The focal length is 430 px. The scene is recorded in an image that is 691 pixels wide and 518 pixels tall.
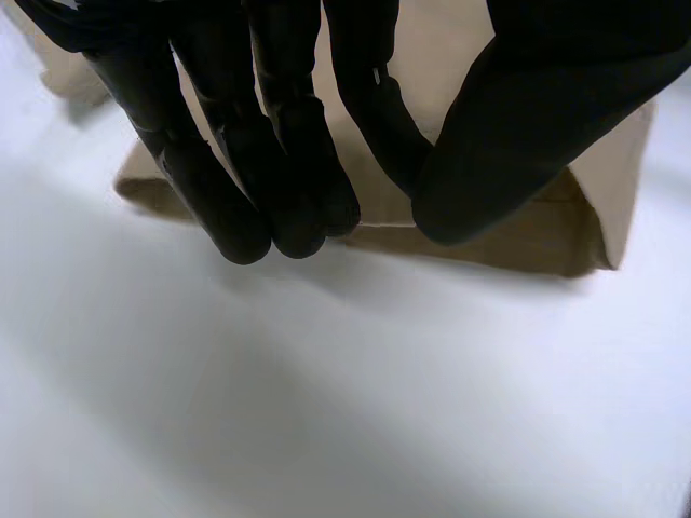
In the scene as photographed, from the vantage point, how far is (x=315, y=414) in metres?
0.244

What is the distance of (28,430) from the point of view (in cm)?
23.9

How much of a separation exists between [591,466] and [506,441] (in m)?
0.049

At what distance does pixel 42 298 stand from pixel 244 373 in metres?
0.138

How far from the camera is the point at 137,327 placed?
0.850 ft

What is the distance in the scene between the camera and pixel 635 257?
0.280 meters

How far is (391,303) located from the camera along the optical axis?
0.873 ft

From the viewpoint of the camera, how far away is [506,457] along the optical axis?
0.782 ft

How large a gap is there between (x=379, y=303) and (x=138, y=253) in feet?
0.524

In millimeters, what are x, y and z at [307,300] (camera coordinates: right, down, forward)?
(-25, 24, 265)

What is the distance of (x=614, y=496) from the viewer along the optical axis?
0.763 feet

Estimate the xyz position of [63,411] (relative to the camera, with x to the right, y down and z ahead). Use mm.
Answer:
(-164, 87, 244)

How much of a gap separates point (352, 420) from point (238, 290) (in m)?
0.105

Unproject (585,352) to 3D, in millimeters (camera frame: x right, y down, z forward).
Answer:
(147, 55, 258)

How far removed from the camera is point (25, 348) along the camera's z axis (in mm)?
254

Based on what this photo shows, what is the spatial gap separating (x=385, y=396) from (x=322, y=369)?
1.60 inches

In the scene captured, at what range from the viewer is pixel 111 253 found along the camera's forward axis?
0.275 meters

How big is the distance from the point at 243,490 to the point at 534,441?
0.545 feet
